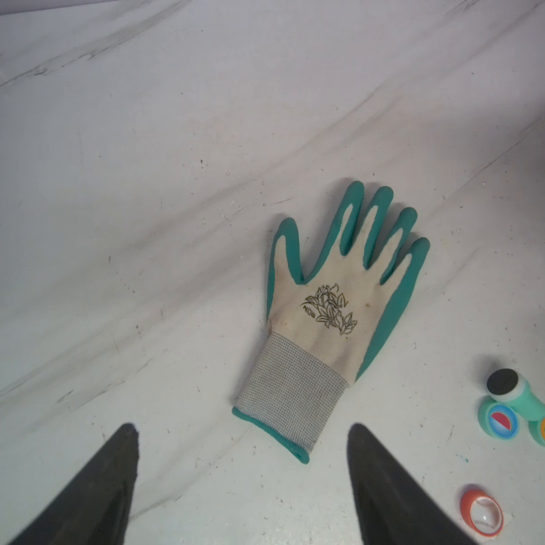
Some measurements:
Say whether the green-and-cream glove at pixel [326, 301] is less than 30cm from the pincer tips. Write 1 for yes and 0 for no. 1
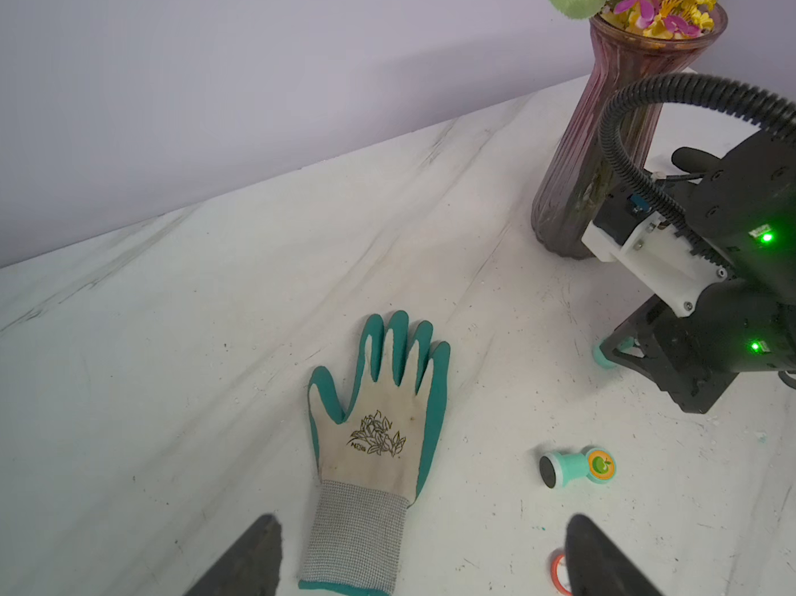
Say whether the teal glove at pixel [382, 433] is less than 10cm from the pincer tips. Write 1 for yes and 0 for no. 0
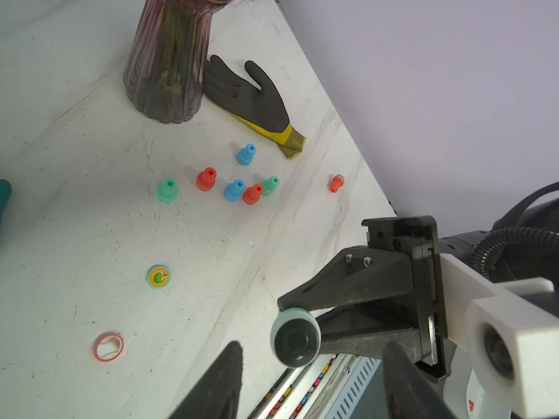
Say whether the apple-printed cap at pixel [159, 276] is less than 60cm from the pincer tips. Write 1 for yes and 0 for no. 1
